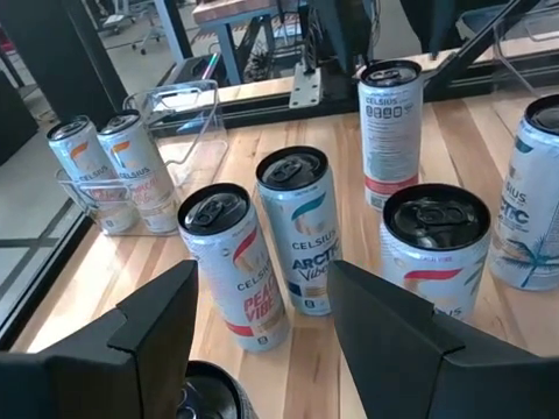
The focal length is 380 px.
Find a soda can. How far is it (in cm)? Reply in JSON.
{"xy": [434, 228], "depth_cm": 20.4}
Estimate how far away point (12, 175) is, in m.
3.012
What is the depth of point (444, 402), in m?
0.058
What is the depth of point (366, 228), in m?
0.424
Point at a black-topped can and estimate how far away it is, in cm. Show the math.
Position in the image: (390, 82)
Endpoints: (361, 134), (420, 134)
Size in the image = 420 - 361 = 59 px
Actual size ~ 5.6 cm
Distance = focal length * actual size / size in the image = 380 * 5.6 / 59 = 36.1 cm
